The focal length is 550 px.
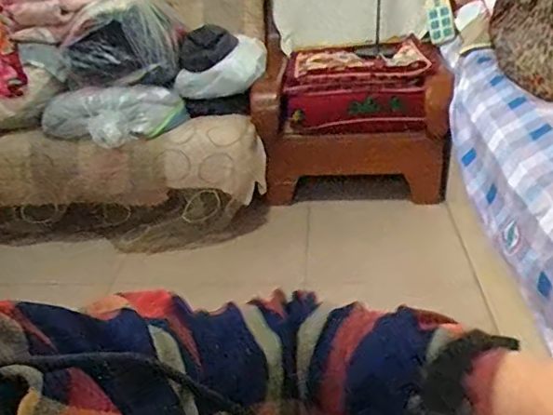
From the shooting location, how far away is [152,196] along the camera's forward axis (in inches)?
68.89

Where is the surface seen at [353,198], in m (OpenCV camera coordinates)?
(0.283, -0.033, 2.036)

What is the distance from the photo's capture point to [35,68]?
5.329 feet

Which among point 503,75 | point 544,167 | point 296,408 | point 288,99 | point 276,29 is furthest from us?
point 276,29

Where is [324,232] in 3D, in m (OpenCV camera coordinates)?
(0.176, 0.091, 2.028)

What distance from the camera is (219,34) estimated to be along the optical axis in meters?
1.908

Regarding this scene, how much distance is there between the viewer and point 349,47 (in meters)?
2.131

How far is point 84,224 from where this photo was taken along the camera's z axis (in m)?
1.800

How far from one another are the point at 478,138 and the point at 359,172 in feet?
1.796

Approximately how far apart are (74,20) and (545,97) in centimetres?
131.7

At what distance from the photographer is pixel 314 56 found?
6.971ft

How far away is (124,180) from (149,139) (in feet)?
0.564

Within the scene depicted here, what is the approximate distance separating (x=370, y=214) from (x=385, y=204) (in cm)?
6.6

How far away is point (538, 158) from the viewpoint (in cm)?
122.7

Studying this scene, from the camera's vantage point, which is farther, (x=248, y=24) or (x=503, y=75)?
(x=248, y=24)

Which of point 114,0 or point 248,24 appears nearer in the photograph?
point 114,0

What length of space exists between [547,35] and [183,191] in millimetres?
1107

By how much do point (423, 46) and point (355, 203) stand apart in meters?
0.662

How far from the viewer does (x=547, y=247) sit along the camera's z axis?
1.058m

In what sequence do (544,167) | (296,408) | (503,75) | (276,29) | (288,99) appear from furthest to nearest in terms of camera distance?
1. (276,29)
2. (288,99)
3. (503,75)
4. (544,167)
5. (296,408)

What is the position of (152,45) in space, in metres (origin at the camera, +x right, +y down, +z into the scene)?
(-0.382, -0.499, 1.698)

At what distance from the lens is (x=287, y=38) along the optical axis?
2.147 metres

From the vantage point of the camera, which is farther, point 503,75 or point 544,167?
point 503,75
